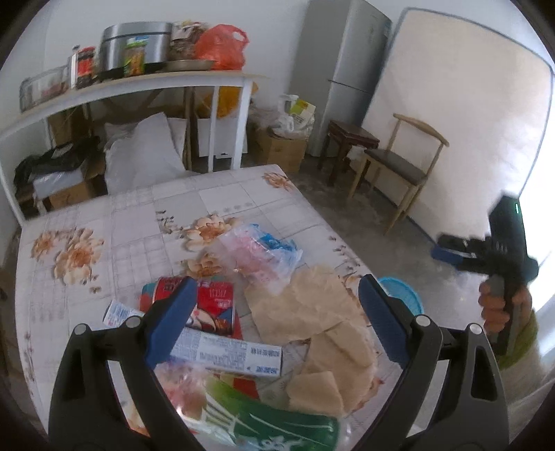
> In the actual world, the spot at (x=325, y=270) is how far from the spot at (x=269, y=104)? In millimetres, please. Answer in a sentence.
It's about 1977 millimetres.
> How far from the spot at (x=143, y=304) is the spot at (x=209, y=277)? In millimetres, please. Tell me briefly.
approx 106 millimetres
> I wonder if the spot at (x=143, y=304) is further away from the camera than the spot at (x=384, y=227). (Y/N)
N
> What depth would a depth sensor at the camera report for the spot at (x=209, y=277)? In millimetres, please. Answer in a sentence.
Its depth is about 287 millimetres.
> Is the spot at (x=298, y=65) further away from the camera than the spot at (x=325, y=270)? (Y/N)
Y
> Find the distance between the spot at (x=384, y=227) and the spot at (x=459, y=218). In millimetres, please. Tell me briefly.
581 millimetres
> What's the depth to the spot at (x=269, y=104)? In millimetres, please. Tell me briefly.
Estimated at 1878 millimetres.
